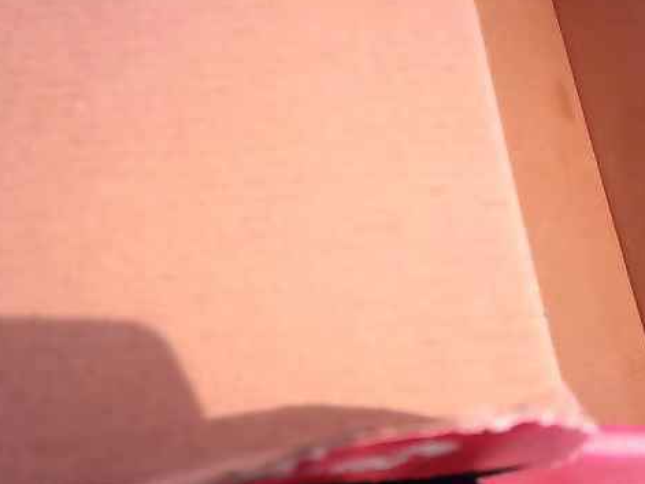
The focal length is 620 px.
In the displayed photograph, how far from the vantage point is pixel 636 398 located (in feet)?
0.983

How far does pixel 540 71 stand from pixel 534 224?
4.73 inches

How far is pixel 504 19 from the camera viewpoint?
391mm

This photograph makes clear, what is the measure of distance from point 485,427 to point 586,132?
13.67 inches

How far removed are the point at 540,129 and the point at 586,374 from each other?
0.147 meters

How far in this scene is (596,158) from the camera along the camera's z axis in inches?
14.74

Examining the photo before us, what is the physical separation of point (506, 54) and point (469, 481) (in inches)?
13.09

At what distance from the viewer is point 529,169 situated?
1.109 ft

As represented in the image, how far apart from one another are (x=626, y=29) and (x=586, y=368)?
204 mm

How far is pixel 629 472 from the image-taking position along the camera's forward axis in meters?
0.136

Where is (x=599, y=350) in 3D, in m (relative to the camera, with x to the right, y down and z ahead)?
(0.139, 0.054, 0.302)

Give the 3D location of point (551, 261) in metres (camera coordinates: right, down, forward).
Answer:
(0.118, 0.010, 0.313)

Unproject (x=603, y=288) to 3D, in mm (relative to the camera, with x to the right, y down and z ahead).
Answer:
(151, 25, 325)

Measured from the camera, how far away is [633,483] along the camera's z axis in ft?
0.509

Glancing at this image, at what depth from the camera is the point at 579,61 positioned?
1.308 feet

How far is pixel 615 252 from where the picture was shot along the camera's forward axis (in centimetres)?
34.5

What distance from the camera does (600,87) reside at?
1.240 ft
